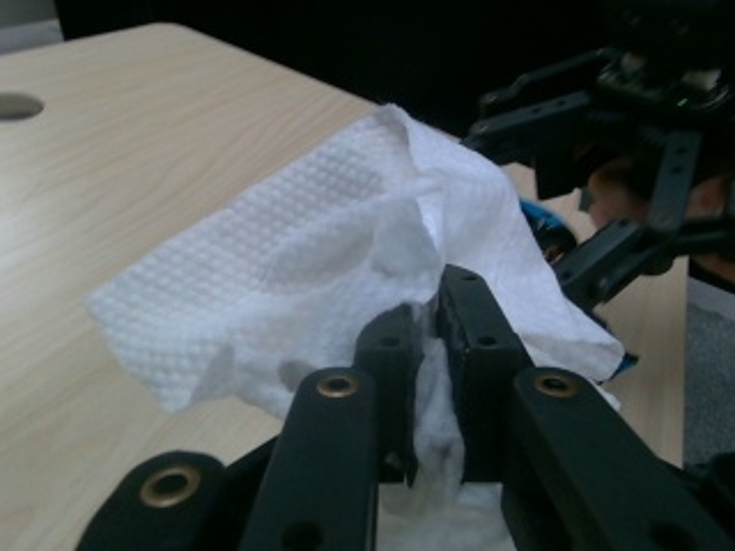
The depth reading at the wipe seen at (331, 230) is eleven centimetres.
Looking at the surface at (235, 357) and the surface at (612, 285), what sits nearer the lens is the surface at (235, 357).
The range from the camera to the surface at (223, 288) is eleven centimetres.
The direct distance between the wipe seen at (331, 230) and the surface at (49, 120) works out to thirty-seven centimetres.
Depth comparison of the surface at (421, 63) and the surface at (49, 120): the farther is the surface at (421, 63).
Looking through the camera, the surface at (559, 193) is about twenty-four centimetres away.
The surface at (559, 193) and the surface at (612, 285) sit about nine centimetres from each other.
